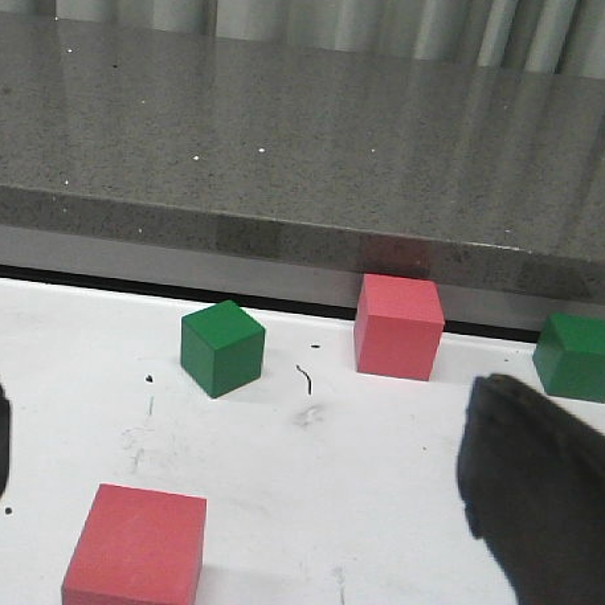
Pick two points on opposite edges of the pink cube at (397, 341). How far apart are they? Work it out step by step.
Real size ≈ 8.1 cm
Edges: (393, 375), (405, 279)
Size in pixels = √((405 − 393)² + (375 − 279)²) = 97 px
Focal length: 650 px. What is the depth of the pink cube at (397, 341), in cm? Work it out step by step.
Distance from the camera = focal length × real size ÷ size in pixels = 650 × 8.1 ÷ 97 = 54.3 cm
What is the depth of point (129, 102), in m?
0.783
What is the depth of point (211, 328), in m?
0.495
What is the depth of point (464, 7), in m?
1.087
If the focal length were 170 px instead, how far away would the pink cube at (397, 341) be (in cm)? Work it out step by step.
Distance from the camera = focal length × real size ÷ size in pixels = 170 × 8.1 ÷ 97 = 14.2 cm
